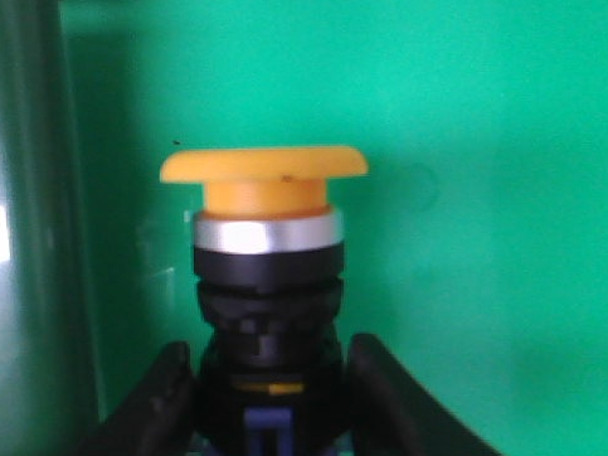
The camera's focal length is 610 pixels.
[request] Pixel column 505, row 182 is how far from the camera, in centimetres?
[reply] 19.1
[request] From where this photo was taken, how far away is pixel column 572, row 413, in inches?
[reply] 7.7
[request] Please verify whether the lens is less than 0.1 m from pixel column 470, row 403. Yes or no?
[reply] no
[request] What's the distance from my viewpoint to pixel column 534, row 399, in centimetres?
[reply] 19.4
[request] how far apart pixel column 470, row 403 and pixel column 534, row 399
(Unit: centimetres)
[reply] 2.1
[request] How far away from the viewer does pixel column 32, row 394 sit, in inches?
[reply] 4.9
